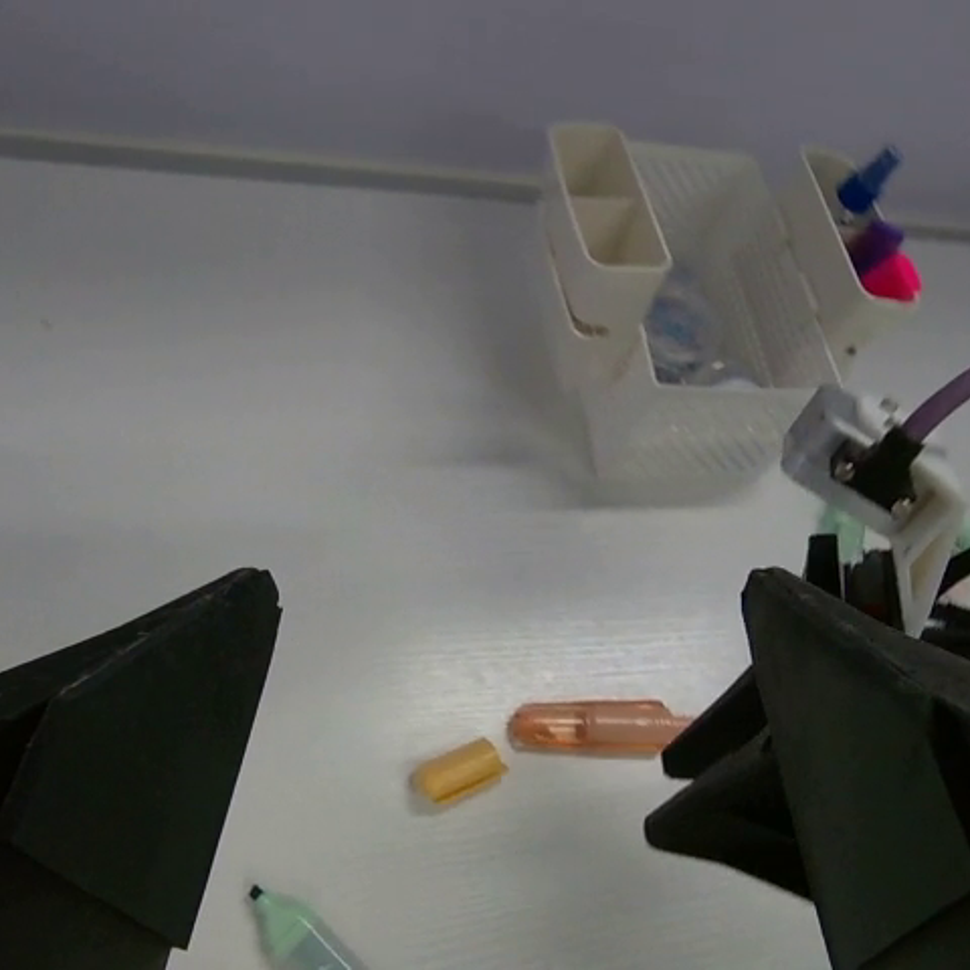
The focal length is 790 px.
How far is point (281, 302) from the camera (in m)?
0.501
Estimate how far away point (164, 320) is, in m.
0.473
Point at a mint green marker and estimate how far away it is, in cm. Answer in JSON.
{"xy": [298, 940], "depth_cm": 34.0}
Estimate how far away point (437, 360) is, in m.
0.510
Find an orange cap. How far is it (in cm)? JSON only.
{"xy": [562, 726], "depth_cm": 40.6}
